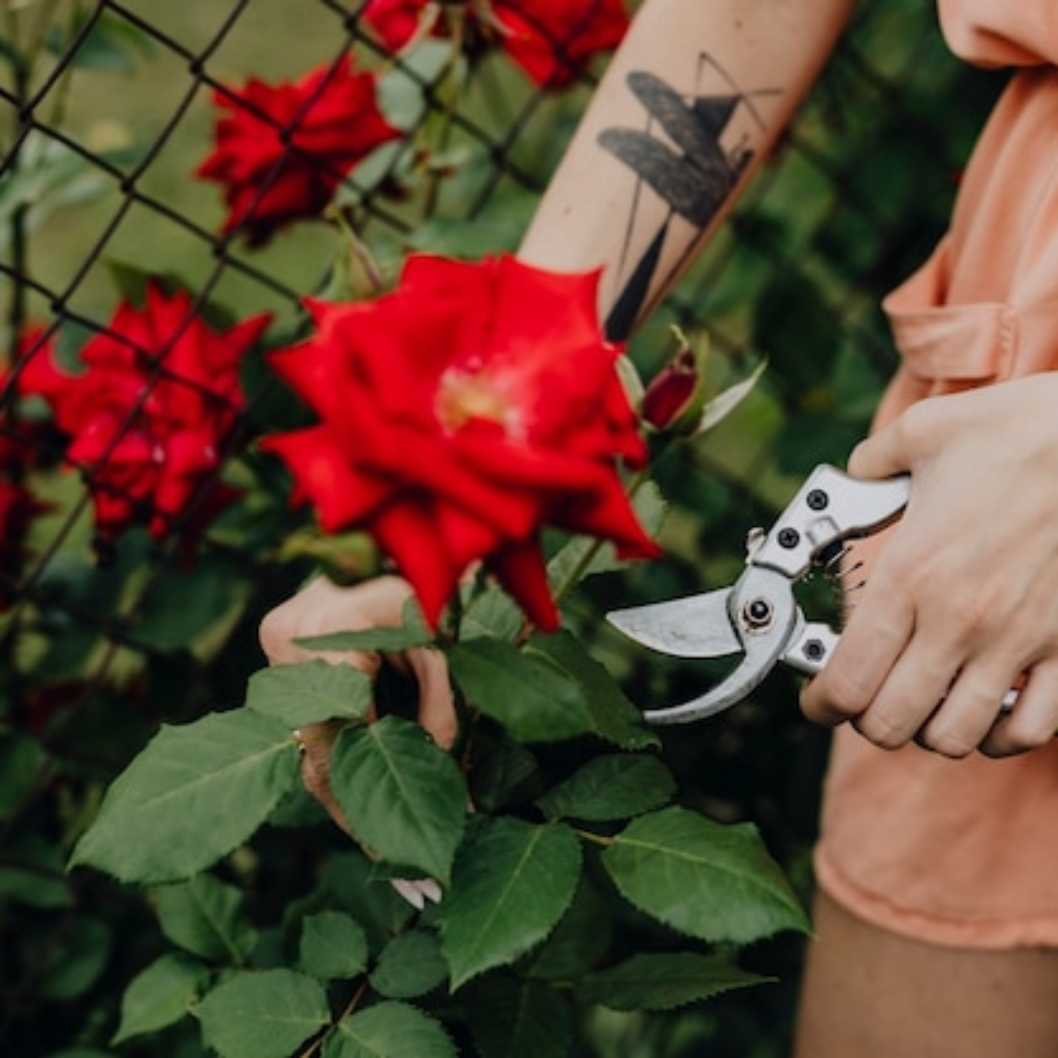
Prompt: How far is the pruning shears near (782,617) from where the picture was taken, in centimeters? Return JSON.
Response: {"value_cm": 86.1}

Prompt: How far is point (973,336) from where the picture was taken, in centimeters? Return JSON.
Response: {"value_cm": 95.7}

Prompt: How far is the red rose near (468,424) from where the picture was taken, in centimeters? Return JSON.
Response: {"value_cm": 71.4}

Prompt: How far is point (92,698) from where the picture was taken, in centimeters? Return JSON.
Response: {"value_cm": 116.8}

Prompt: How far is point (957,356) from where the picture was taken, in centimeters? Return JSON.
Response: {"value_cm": 96.2}

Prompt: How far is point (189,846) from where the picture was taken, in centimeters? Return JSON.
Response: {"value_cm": 78.3}

